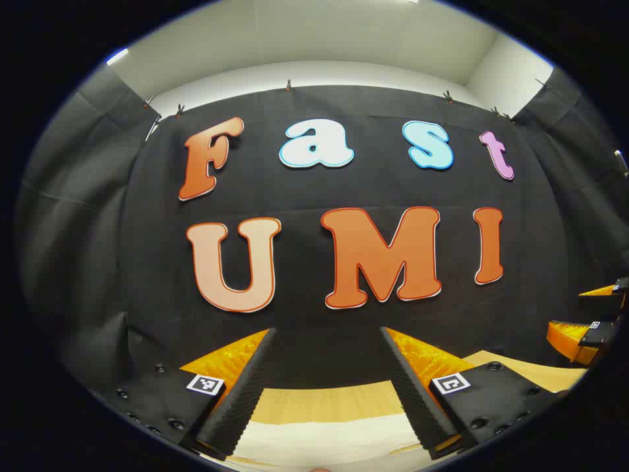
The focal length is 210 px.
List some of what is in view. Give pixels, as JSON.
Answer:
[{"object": "wooden table", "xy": [327, 400]}, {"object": "white trousers", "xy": [327, 439]}]

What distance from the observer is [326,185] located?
52.0 centimetres

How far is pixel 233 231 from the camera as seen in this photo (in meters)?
0.520

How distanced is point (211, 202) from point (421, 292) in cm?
63.7

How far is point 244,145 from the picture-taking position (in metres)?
0.531

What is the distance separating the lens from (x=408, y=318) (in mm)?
492

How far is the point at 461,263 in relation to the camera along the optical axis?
49.3 cm

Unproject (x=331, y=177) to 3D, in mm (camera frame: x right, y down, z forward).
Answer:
(44, -170, 520)

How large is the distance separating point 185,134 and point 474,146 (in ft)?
3.222

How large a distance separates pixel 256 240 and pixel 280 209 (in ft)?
0.345

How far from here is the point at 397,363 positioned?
3.42 inches

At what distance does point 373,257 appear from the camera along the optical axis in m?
0.493

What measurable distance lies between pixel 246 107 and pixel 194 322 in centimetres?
79.3

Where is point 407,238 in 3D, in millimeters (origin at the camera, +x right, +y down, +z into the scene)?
(235, 6, 496)

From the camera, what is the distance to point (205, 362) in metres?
0.080
